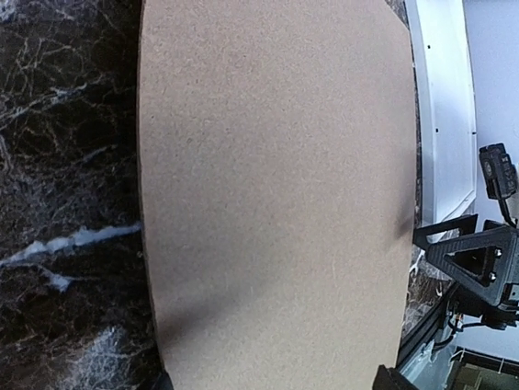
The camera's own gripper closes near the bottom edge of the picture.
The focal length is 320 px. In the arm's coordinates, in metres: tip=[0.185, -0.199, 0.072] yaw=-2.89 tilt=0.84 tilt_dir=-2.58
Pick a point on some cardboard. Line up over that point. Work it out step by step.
Cardboard: at (278, 147)
Going straight down, the gripper lands at: (195, 340)
Error right in the picture ≈ 0.052 m
Error up in the picture ≈ 0.078 m
Picture right, in the arm's axes = (cos(yaw), sin(yaw)) = (cos(-2.89), sin(-2.89)) = (-0.969, -0.249)
Picture up, in the arm's axes = (-sin(yaw), cos(yaw)) = (0.249, -0.969)
Move = error right * picture right + error up * picture up = 0.052 * (-0.969, -0.249) + 0.078 * (0.249, -0.969) = (-0.031, -0.089) m
Target = tip + move = (0.185, -0.199) + (-0.031, -0.089) = (0.154, -0.288) m
Length of the move = sqrt((-0.031)^2 + (-0.089)^2) = 0.094 m
Lined up before the move (within 0.02 m)? 0.094 >= 0.02, so no
